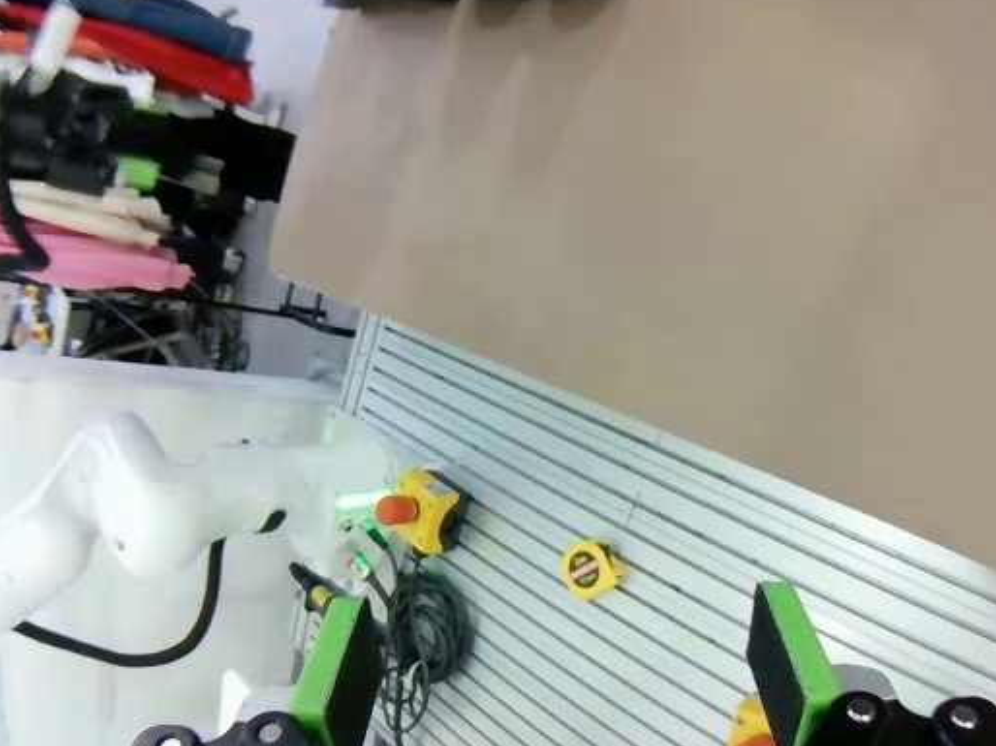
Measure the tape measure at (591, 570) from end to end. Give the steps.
Actual span ≈ 5.9 cm
Endpoints: (576, 543), (603, 592)
Span in pixels = √((603 - 576)² + (592 - 543)²) = 56 px
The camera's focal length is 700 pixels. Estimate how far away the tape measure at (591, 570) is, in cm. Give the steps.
Distance = focal length × actual span / span in pixels = 700 × 5.9 / 56 = 73.8 cm
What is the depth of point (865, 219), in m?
0.440
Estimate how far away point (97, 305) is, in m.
3.035
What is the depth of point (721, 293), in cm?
50.8
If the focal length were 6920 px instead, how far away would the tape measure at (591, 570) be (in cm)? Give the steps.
Distance = focal length × actual span / span in pixels = 6920 × 5.9 / 56 = 729.1 cm
